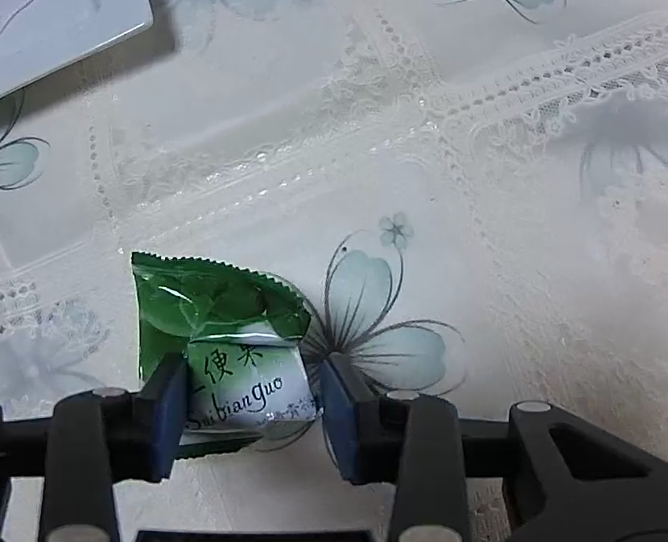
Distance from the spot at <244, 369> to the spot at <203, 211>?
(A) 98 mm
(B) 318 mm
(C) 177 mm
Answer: A
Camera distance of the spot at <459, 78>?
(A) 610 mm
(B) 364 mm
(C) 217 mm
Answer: C
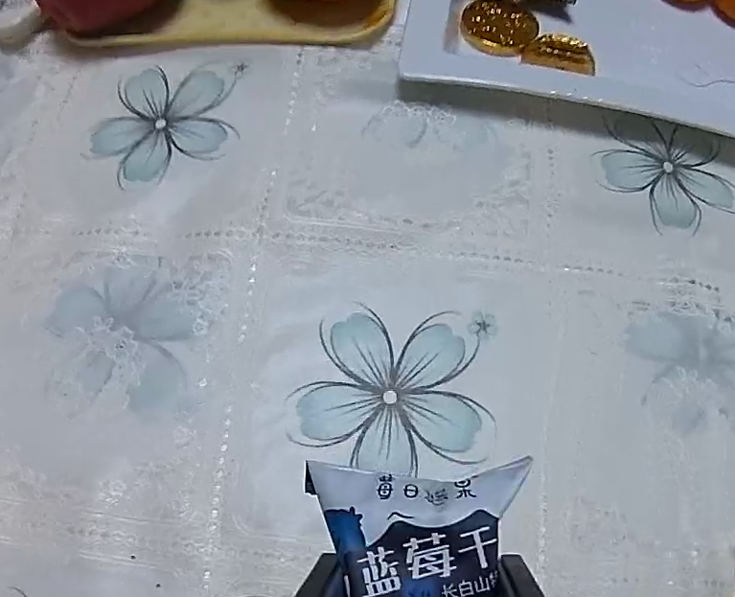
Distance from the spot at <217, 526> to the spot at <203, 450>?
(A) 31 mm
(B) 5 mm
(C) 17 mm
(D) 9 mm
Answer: A
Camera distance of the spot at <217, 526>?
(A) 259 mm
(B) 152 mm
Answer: A
